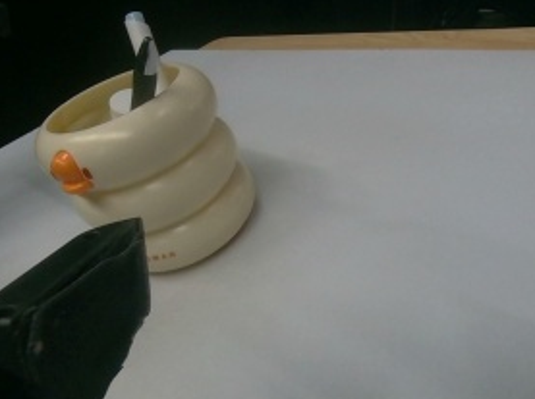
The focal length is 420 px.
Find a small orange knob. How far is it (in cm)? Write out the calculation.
Location: (74, 176)
Edge pixels: (54, 158), (85, 189)
Apparent size = sqrt((85 - 54)^2 + (189 - 158)^2) = 44 px
Physical size ≈ 2.0 cm
Distance from the camera = focal length * physical size / apparent size = 420 * 2.0 / 44 = 19.1 cm
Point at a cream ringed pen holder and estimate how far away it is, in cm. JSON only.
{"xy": [145, 164], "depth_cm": 20.6}
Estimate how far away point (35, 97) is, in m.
0.62
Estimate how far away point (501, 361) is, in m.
0.16
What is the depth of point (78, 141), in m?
0.20
